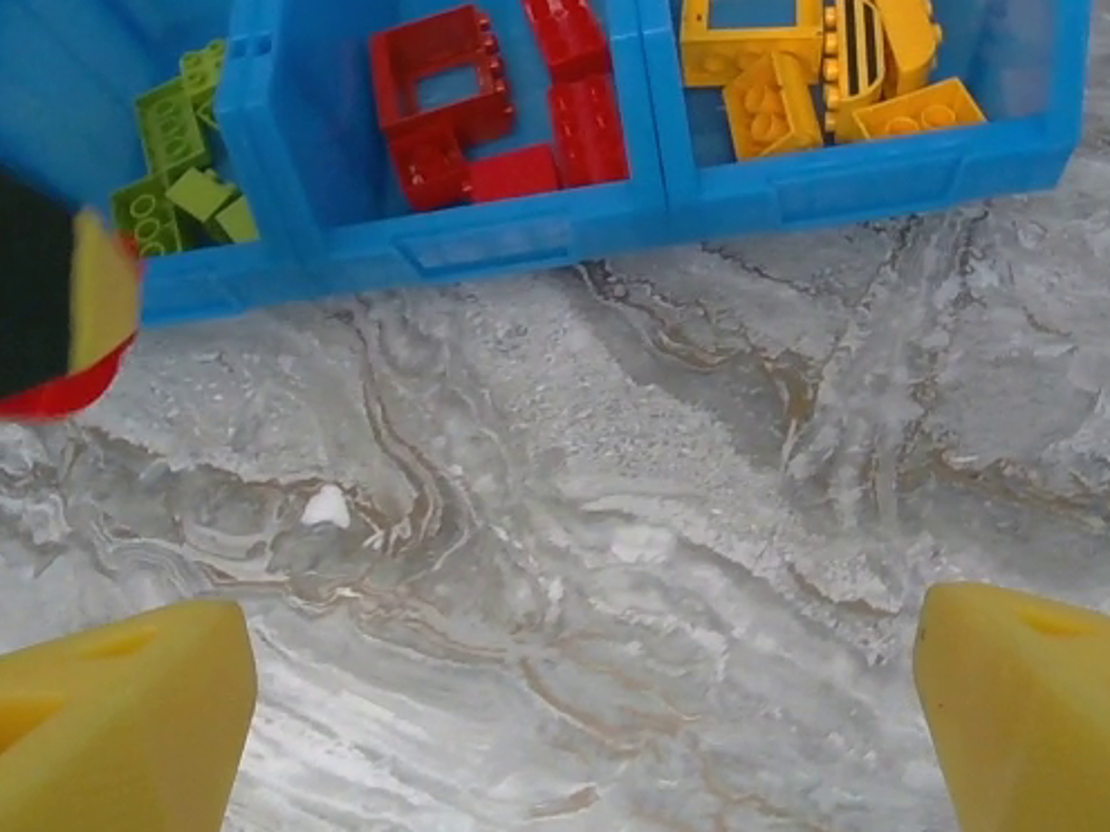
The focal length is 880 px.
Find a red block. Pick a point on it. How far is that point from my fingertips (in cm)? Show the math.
Where the fingertips would meet: at (582, 633), depth ≈ 9.3 cm
Red block: at (572, 41), depth ≈ 43.3 cm
Forward = object depth - fingertip depth = 43.3 - 9.3 = 34.0 cm
Right of the fingertips ≈ -0.1 cm
Down from the fingertips ≈ -16.4 cm
Total distance = √(forward² + right² + down²) = √(34.0² + (-0.1)² + (-16.4)²) = 37.7 cm
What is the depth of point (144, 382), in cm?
41.5
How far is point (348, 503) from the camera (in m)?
0.366
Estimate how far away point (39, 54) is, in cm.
43.2
